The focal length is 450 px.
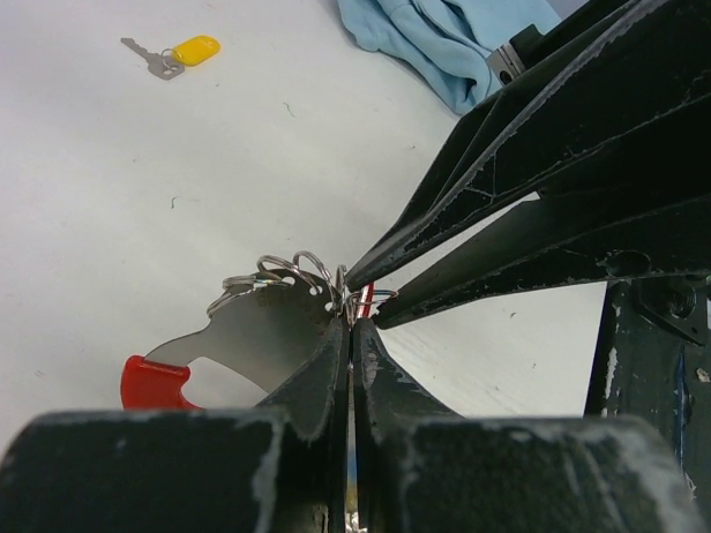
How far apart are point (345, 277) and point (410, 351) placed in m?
0.151

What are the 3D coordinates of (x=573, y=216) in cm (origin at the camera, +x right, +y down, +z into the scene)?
(5.8, -1.3, 11.9)

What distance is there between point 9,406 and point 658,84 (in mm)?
263

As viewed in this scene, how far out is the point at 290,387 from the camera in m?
0.089

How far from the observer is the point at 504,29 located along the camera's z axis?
0.479 m

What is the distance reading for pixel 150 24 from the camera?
0.369m

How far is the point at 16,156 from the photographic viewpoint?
0.269 m

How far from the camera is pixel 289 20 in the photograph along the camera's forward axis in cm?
43.7

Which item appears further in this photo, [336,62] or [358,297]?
[336,62]

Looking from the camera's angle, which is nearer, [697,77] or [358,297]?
[697,77]

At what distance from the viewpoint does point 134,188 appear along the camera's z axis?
0.283 m

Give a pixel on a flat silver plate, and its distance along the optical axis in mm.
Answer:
(260, 339), 144 mm

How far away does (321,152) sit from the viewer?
0.354 metres

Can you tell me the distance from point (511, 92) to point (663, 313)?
0.335m

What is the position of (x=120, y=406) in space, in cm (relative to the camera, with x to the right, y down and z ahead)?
(-11.3, 6.8, 21.6)

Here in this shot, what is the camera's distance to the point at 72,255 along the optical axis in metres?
0.248

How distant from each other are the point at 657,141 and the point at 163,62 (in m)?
0.355

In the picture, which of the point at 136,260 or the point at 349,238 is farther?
the point at 349,238
